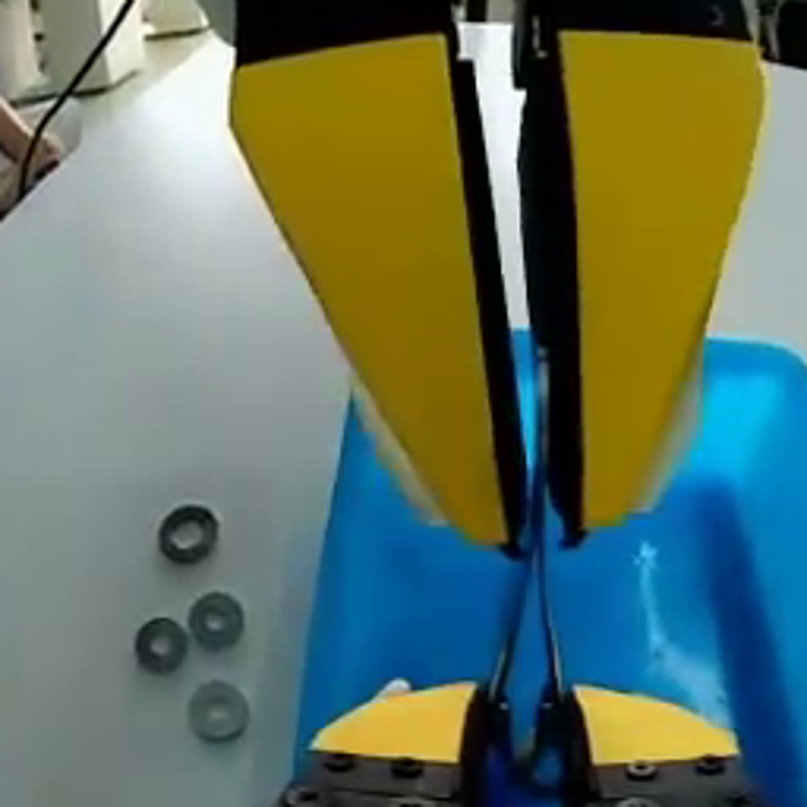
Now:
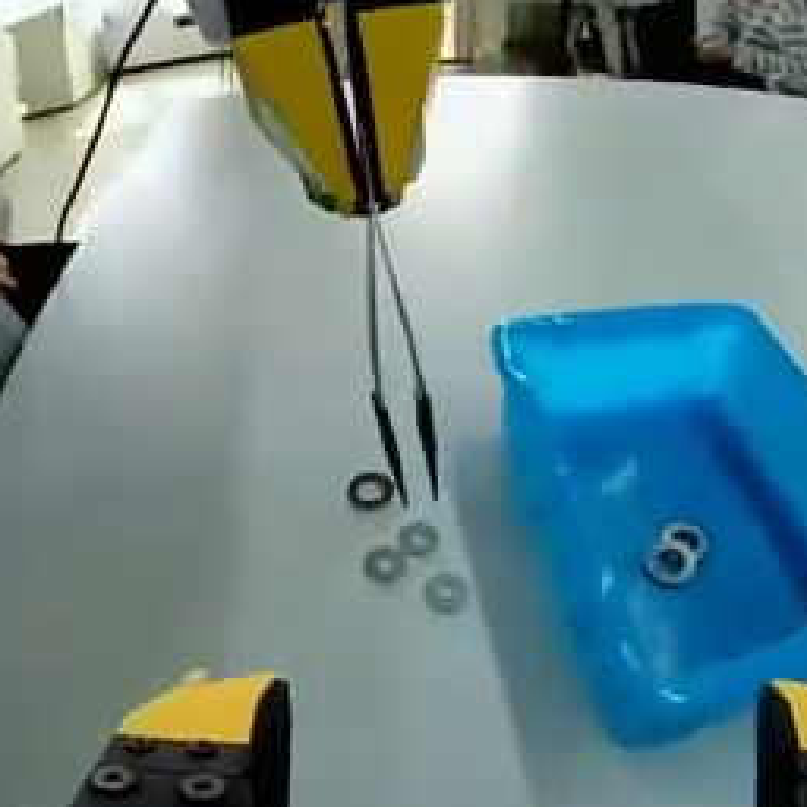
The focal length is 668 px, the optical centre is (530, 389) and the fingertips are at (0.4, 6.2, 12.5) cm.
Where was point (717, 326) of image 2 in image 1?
[756, 378]
